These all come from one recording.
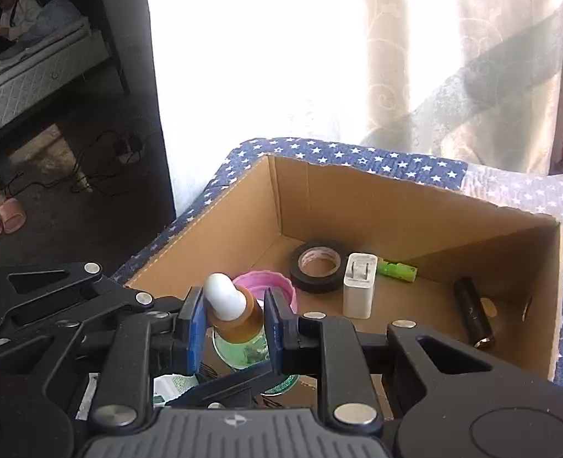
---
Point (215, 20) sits 522 mm from the camera.
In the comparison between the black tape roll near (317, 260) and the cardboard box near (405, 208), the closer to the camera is the cardboard box.
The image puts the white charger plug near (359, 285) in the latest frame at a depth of 364 mm.
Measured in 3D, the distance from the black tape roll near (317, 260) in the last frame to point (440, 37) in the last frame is 778 mm.
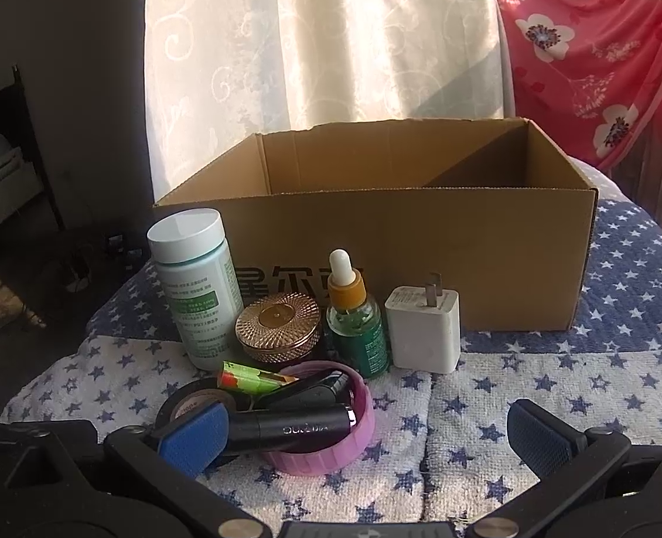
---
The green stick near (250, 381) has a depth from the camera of 208 mm.
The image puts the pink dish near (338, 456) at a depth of 183 mm.
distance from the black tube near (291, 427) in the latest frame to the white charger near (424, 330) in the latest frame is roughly 82 mm
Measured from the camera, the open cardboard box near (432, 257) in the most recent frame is 236 mm away.
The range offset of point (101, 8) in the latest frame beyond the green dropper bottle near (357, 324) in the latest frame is 1325 mm.
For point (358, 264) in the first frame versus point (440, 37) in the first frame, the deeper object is point (440, 37) in the first frame.
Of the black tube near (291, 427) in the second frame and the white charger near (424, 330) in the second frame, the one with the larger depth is the white charger.
